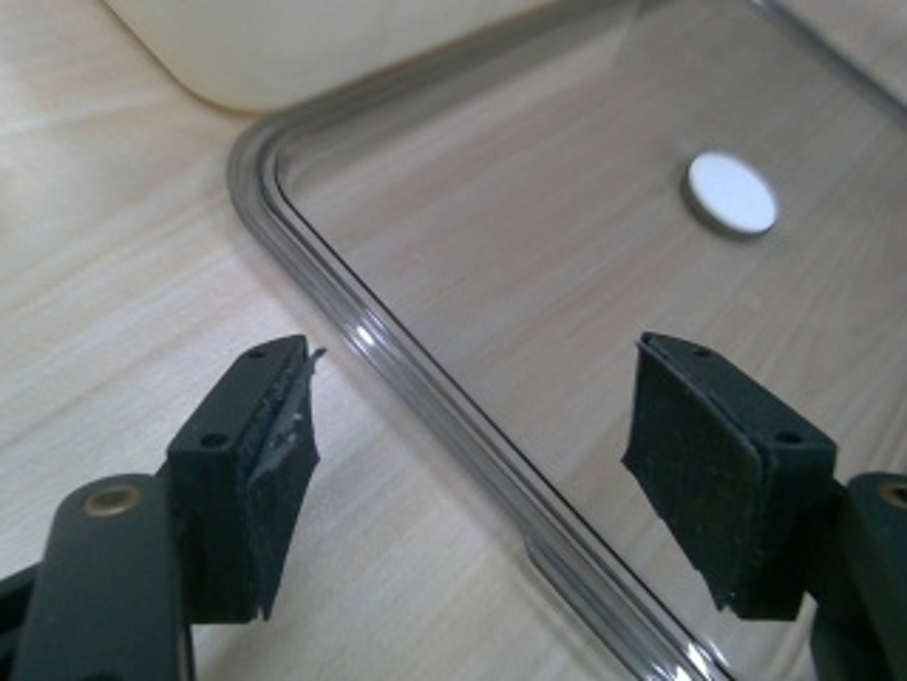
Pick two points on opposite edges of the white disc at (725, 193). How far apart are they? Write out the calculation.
Physical size: about 3.7 cm
Opposite edges: (687, 168), (772, 225)
Apparent size = sqrt((772 - 687)^2 + (225 - 168)^2) = 102 px
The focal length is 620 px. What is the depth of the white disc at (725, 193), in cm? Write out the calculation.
Depth = focal length * physical size / apparent size = 620 * 3.7 / 102 = 22.5 cm
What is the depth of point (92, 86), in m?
0.171
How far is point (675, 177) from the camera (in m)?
0.223
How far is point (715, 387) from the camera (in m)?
0.082
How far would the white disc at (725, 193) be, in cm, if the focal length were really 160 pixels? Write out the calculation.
Depth = focal length * physical size / apparent size = 160 * 3.7 / 102 = 5.8 cm
